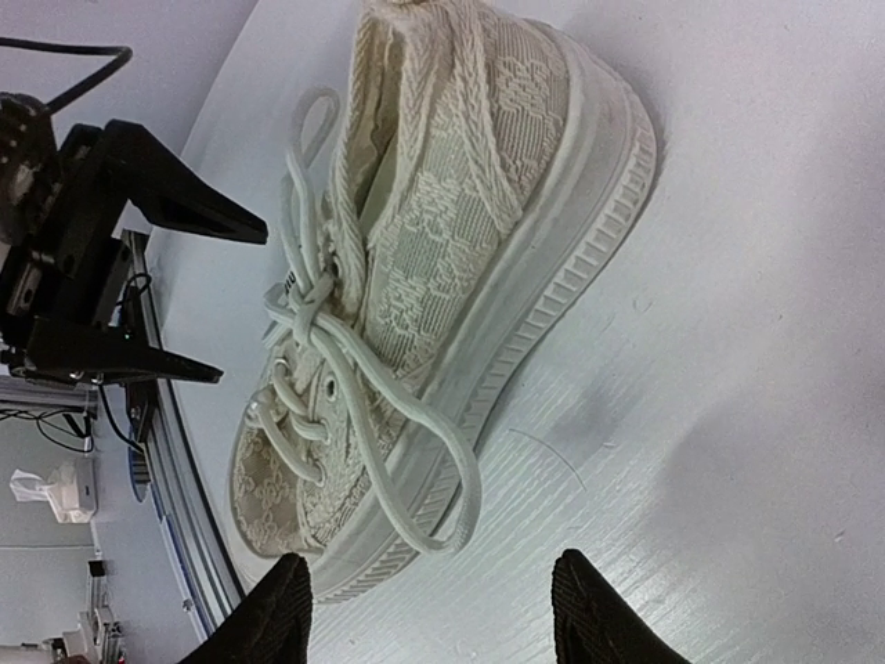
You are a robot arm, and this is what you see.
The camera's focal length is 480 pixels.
Which way should you move, and how far in each direction, so you point directly at the knot seen at [306, 305]? No need to be exact. Answer: 39 mm to the left, then 34 mm up
How far is the shoe seen at [492, 165] from the end effector fingertips? No need to be exact. Answer: About 91 mm
Distance from the jaw tips to the ribbed sole seen at [595, 249] along the approach axis? No need to be exact. Answer: About 71 mm
How far does the hand need to go straight ahead to be even with the knot seen at [306, 305]? No need to be exact. Answer: About 64 mm
Is the ribbed sole seen at [595, 249] to your left, gripper-wise? Write 1 for yes and 0 for no. Answer: 0
How big a vertical shift, in the gripper's own frame, aims the gripper at the ribbed sole seen at [595, 249]? No need to be exact. Answer: 49 mm up
